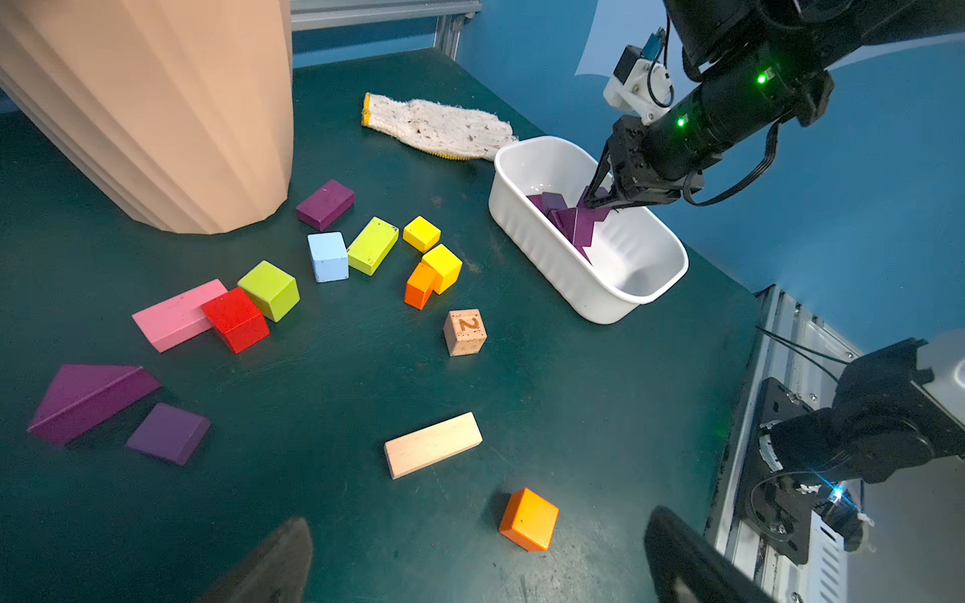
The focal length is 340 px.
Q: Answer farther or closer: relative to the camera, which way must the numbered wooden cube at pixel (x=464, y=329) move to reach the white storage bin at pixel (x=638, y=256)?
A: farther
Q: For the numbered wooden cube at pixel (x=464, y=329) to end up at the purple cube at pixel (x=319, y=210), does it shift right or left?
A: left
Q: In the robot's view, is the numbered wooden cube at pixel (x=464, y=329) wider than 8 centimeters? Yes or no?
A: no
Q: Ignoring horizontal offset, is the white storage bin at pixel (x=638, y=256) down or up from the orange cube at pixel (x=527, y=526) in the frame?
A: up
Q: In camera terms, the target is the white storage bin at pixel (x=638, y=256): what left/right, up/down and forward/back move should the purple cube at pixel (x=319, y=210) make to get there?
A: right by 37.6 centimeters, down by 1.9 centimeters and forward by 12.1 centimeters
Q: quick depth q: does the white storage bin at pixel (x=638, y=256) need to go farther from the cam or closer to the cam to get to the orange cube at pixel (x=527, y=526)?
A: closer
